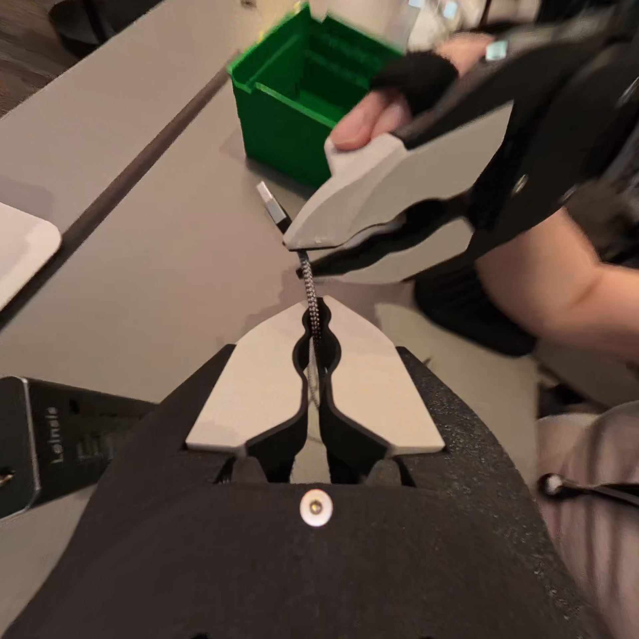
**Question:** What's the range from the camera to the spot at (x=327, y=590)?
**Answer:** Its depth is about 4.0 cm.

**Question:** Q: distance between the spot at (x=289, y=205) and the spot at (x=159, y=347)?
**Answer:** approx 24.5 cm

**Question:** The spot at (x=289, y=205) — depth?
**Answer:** The camera is 37.3 cm from the spot at (x=289, y=205).

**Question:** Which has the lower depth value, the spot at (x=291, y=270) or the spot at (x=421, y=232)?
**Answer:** The spot at (x=421, y=232), by the look of it.

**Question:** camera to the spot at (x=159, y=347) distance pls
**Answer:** 27.5 cm, roughly.

